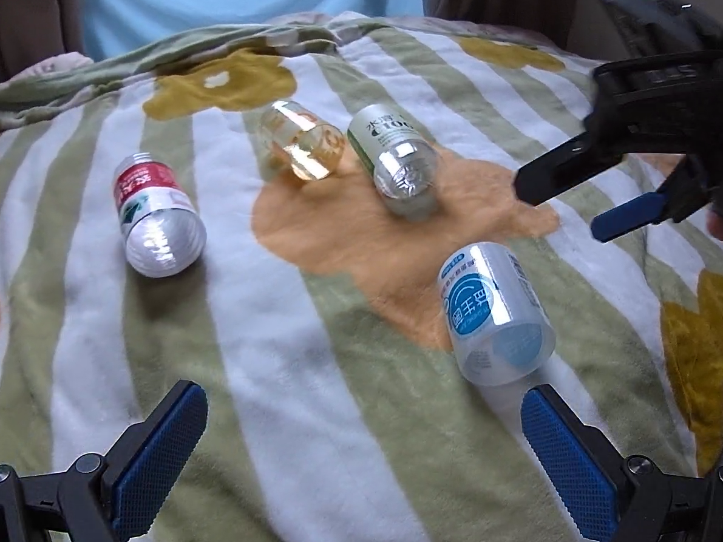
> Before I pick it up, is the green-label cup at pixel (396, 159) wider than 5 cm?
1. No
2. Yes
2.
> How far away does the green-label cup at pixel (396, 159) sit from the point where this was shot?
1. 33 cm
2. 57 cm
1.
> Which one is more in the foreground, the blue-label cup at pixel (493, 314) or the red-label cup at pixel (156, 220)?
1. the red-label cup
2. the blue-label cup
2.
